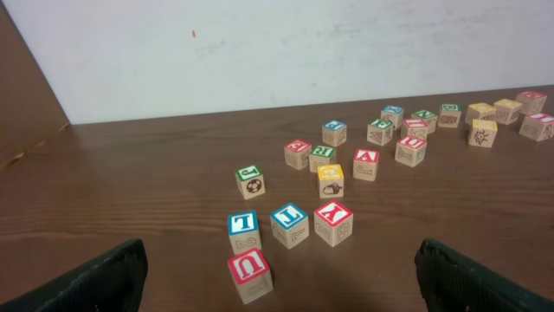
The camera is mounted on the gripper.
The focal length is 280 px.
### Which horizontal direction does the cube seen at (289, 217) take toward the red-lettered block seen at (414, 126) in this image, right or left?
(A) left (B) right
B

### When the cube seen at (289, 217) is moved over to the red-lettered block seen at (414, 126), does it end up farther from the camera or closer to it?
(A) closer (B) farther
B

### In image coordinates, must the red-lettered block seen at (414, 126) move up or down to reach the cube seen at (289, 217)?
(A) down (B) up
A

